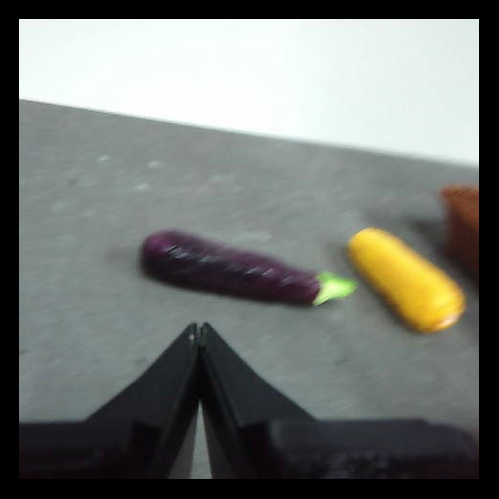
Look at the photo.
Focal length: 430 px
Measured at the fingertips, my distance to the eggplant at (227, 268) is twenty-one centimetres.
